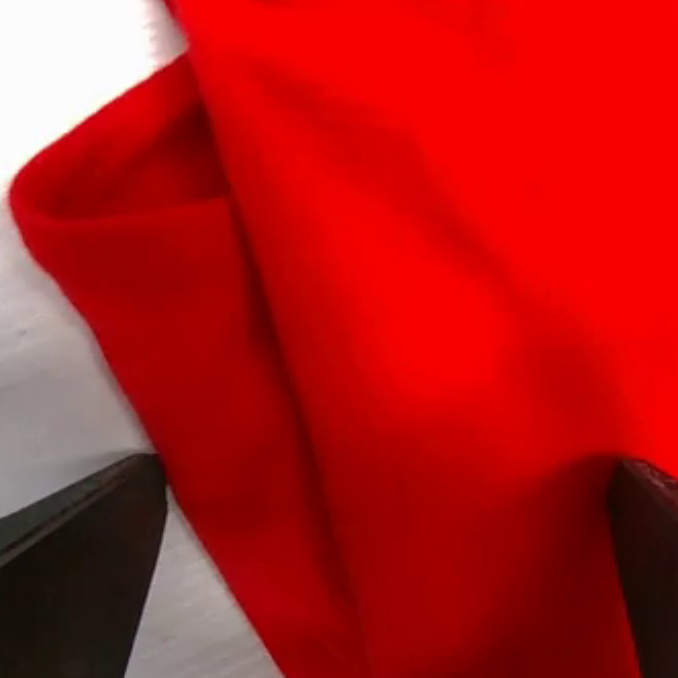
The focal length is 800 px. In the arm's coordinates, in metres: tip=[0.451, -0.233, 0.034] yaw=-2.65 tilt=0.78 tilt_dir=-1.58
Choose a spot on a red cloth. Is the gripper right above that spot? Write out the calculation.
Red cloth: pixel (511, 188)
Going straight down, the gripper lands at: (382, 475)
Error right in the image ≈ 0.019 m
Error up in the image ≈ 0.052 m
Image right, in the arm's axes = (cos(yaw), sin(yaw)) = (cos(-2.65), sin(-2.65)) = (-0.882, -0.472)
Image up, in the arm's axes = (-sin(yaw), cos(yaw)) = (0.472, -0.882)
Move = error right * image right + error up * image up = 0.019 * (-0.882, -0.472) + 0.052 * (0.472, -0.882) = (0.008, -0.055) m
Target = tip + move = (0.451, -0.233) + (0.008, -0.055) = (0.459, -0.288) m
Length of the move = sqrt(0.008^2 + (-0.055)^2) = 0.056 m
Lined up (within 0.02 m)? 0.056 >= 0.02, so no
